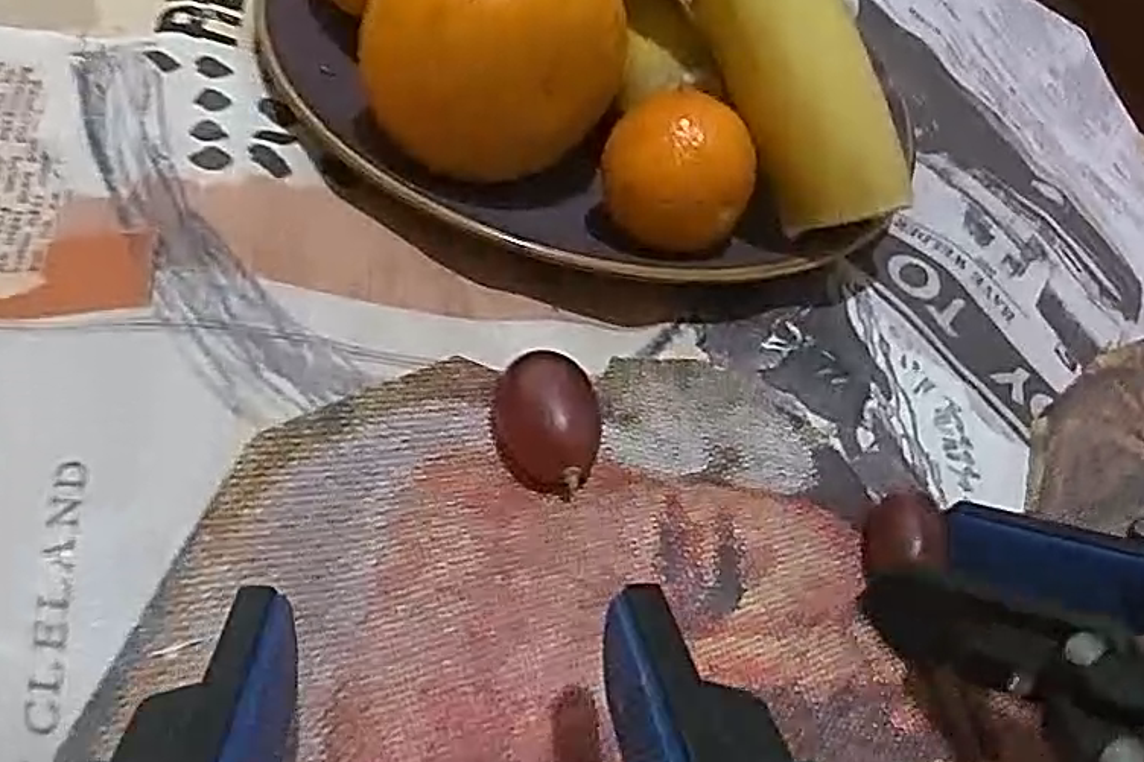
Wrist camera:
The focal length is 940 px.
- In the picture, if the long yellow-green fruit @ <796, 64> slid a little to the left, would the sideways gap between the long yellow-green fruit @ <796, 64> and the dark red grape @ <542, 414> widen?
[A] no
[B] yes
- A
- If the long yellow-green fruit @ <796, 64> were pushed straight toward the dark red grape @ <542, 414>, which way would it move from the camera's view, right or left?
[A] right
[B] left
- B
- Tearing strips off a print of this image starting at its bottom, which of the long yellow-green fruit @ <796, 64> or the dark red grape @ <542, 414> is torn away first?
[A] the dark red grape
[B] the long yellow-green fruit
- A
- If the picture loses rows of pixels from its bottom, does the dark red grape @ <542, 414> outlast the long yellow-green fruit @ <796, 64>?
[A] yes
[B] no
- B
